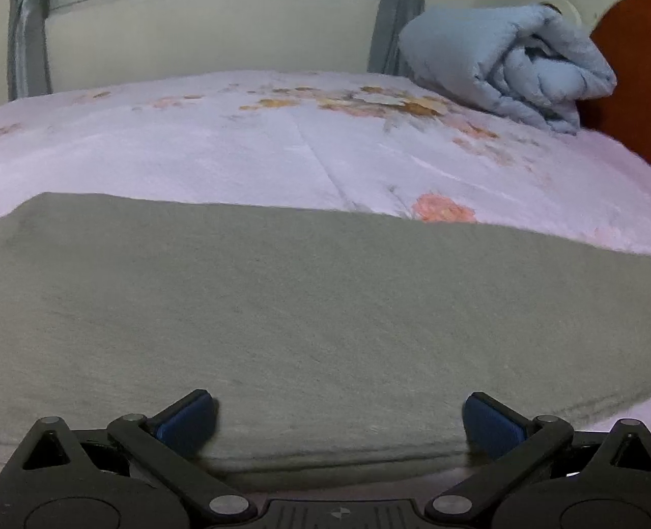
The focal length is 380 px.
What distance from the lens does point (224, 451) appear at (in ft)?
0.401

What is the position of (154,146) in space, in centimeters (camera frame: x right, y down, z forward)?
(-21.5, -15.2, 43.1)

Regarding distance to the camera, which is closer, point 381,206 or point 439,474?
point 439,474

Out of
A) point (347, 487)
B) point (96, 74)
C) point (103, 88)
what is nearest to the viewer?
point (347, 487)

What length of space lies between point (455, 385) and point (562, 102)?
1.047 m

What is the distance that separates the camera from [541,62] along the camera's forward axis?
2.601 feet

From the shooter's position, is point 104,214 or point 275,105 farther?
point 275,105

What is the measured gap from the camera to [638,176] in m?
0.680

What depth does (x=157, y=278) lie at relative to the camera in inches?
8.28

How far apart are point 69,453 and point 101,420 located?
84mm

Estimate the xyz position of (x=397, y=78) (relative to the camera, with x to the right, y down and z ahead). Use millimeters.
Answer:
(248, -678, 1239)

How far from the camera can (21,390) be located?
136mm

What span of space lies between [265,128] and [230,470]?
466mm

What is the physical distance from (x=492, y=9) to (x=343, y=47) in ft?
3.249

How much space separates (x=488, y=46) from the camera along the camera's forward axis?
73.4 centimetres

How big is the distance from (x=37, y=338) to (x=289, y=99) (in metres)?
0.641

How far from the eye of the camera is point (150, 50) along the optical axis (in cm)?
136.7

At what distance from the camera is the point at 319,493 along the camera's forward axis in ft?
0.386

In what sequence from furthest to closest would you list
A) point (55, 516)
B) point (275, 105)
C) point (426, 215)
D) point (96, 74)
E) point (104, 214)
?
point (96, 74), point (275, 105), point (426, 215), point (104, 214), point (55, 516)

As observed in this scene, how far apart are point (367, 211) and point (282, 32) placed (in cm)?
157.5

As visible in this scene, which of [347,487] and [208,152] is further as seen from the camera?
[208,152]

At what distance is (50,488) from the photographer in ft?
0.164

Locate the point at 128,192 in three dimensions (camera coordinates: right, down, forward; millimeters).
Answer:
(-189, -73, 326)
